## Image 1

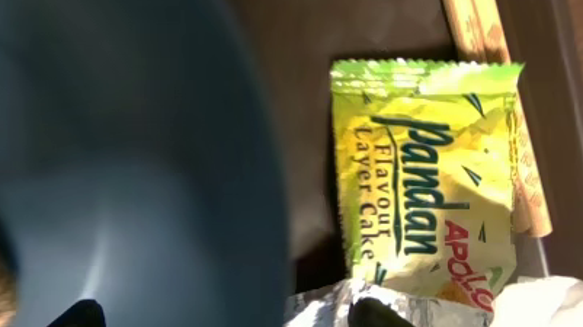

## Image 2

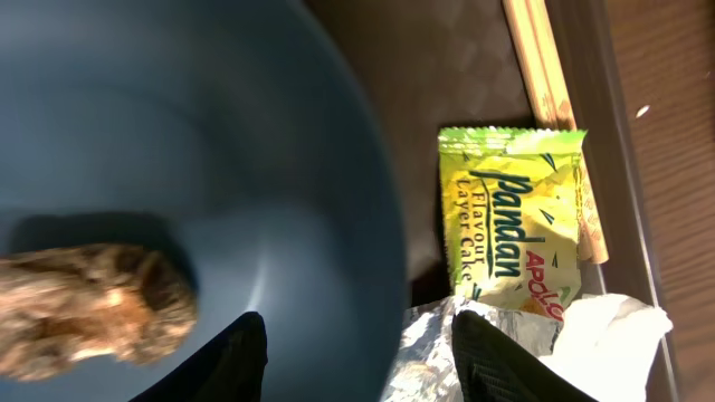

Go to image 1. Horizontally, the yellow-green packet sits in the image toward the right.
